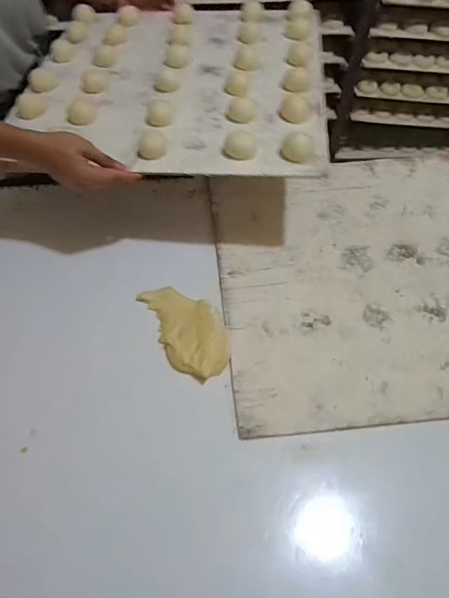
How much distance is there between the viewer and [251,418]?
62.1cm

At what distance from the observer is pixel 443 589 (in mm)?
523

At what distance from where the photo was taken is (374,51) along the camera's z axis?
139.9 centimetres

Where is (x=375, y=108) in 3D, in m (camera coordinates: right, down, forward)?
(0.562, -0.709, 1.545)

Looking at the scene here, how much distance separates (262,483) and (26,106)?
775 millimetres

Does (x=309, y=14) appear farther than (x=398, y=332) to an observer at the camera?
Yes

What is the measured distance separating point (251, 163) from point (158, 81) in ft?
0.960

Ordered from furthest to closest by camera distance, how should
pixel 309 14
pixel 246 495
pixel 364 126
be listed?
pixel 364 126 → pixel 309 14 → pixel 246 495

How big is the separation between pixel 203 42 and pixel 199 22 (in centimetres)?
9.1

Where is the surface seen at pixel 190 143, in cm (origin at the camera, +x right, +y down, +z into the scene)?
(-5.5, -25.8, 68.9)

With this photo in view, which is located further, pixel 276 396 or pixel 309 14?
pixel 309 14

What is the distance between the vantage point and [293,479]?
1.976ft

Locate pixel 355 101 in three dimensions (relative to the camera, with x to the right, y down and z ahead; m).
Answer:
(0.478, -0.718, 1.512)

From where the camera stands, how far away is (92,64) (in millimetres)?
842

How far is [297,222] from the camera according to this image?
0.829m

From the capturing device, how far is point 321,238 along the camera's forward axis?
808mm

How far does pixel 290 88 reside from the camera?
2.531 feet

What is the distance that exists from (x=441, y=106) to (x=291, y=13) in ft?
3.111

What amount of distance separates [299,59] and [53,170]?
1.715 ft

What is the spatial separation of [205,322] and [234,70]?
0.477 metres

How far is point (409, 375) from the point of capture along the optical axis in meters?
0.665

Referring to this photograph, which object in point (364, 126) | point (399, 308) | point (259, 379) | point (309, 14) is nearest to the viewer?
point (259, 379)
